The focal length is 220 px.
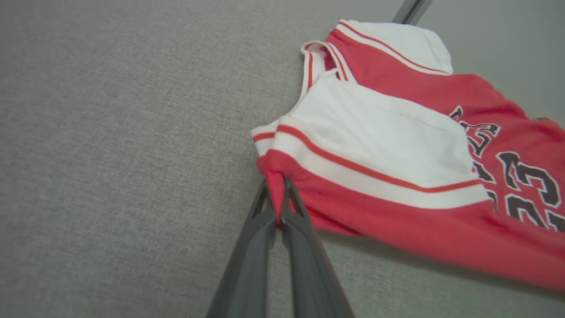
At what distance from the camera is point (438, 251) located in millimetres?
122

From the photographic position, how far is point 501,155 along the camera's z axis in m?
0.194

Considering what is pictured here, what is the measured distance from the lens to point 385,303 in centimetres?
12.0

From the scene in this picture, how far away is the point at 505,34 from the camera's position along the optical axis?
1.843 feet

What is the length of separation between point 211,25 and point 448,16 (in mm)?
695

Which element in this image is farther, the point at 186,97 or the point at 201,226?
the point at 186,97

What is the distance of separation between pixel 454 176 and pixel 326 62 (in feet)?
0.475

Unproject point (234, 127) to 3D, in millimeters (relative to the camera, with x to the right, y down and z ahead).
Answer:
(-33, -28, 149)

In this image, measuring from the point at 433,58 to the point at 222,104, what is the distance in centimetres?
27.2

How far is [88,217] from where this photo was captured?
0.106 meters

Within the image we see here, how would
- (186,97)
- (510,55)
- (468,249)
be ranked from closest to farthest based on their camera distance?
1. (468,249)
2. (186,97)
3. (510,55)

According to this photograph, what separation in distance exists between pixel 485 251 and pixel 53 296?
22.9 centimetres

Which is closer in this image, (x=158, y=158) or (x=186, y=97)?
(x=158, y=158)

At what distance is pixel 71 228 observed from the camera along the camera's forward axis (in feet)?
0.336

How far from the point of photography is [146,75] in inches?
6.10

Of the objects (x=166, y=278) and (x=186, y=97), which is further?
(x=186, y=97)

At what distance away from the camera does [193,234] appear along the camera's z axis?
0.115 meters

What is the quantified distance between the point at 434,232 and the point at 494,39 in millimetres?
796

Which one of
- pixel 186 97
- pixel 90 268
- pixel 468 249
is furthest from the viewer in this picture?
pixel 186 97

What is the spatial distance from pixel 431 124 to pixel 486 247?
0.094 m

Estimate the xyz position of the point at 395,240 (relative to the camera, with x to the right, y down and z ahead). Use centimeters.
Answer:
(6.4, 4.1, 12.2)

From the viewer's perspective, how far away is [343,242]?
130mm

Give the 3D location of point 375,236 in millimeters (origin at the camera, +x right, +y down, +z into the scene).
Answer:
(53, 39, 122)
